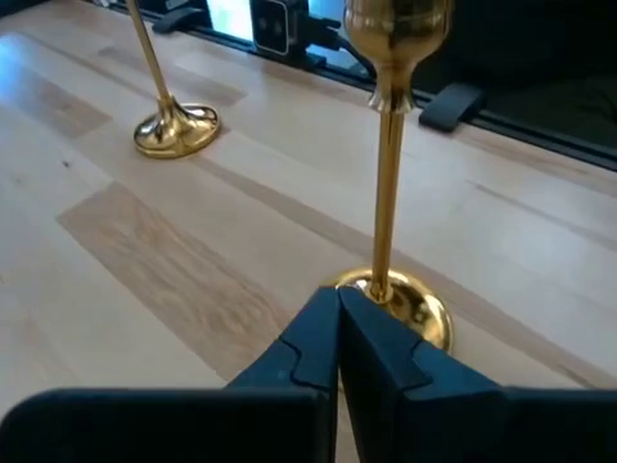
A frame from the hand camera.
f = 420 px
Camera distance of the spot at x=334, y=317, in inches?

3.4 inches

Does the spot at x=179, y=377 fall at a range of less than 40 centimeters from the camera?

yep

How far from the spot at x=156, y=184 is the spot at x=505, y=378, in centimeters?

24.0 centimeters

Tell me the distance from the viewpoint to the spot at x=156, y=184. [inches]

11.3 inches

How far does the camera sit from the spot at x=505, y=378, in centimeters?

17.7 centimeters

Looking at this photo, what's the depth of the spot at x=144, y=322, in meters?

0.212 meters

